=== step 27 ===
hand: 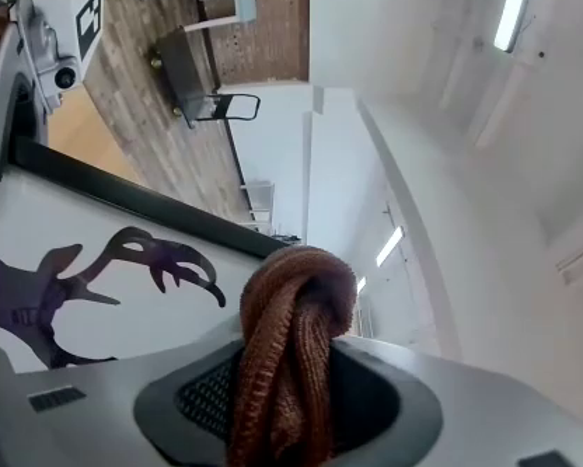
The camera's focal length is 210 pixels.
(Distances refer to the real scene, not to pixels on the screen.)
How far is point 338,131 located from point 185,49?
2.66 m
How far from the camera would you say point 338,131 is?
3.47 m
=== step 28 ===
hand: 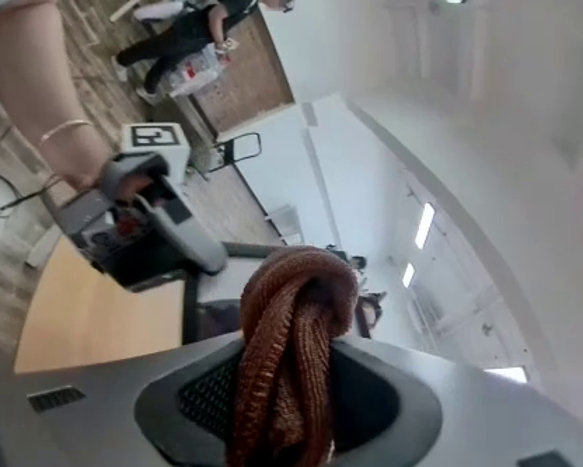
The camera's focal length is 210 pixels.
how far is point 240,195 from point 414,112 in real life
3.00 m
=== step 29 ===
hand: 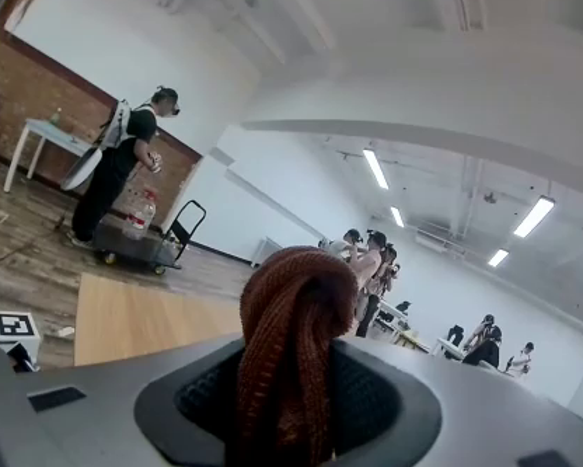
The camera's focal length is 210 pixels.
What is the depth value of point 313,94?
2.24 m
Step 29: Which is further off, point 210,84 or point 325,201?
Point 325,201
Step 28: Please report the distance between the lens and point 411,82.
2.54 m
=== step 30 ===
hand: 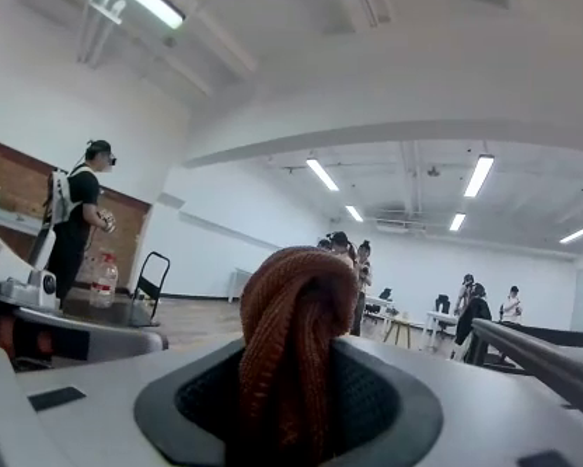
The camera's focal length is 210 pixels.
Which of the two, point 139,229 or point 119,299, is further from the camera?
Point 139,229
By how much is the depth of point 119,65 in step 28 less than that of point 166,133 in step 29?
1.35 m
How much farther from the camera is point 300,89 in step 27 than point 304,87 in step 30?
1.09 m
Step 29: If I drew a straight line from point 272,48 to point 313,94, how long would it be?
1.68 m
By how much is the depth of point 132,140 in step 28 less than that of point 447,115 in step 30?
0.87 m
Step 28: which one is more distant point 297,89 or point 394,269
Point 394,269
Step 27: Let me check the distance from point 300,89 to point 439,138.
2.11 m
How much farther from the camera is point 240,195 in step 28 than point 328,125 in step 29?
1.77 m
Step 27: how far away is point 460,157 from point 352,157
2.27 m
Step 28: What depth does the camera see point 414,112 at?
2.06 m
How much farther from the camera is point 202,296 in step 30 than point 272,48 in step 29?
1.11 m
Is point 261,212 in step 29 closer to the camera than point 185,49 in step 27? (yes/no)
No
